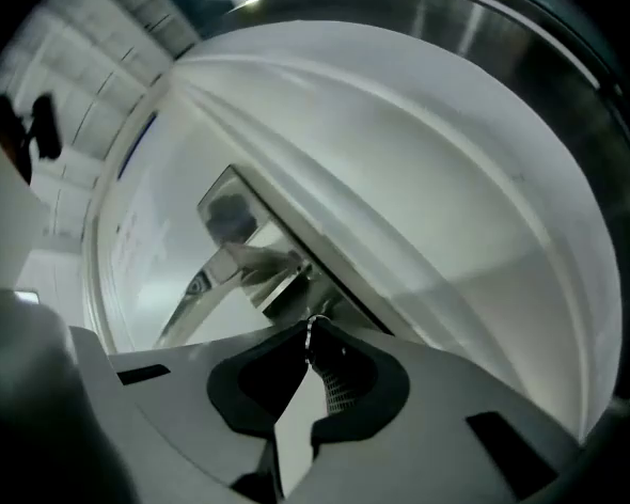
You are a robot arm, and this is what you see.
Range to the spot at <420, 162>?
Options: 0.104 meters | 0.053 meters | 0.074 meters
0.074 meters
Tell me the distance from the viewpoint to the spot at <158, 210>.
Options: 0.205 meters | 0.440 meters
0.205 meters
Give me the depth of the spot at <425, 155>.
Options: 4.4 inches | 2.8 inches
2.8 inches
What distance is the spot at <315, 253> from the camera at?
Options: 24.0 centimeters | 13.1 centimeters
13.1 centimeters
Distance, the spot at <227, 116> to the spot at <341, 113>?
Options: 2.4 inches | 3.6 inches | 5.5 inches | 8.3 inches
5.5 inches
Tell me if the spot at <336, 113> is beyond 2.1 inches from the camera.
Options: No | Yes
Yes
